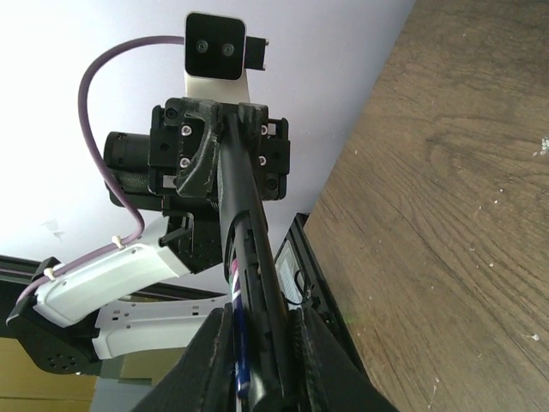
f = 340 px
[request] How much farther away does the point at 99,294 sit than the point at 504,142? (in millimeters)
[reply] about 51 mm
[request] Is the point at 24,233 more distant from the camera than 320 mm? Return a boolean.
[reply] true
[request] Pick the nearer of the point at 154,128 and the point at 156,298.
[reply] the point at 154,128
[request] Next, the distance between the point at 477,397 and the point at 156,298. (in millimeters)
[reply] about 671 mm
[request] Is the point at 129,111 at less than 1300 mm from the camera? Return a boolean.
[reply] true
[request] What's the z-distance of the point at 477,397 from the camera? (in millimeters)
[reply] about 295 mm
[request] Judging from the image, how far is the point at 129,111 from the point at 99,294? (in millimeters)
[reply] about 358 mm
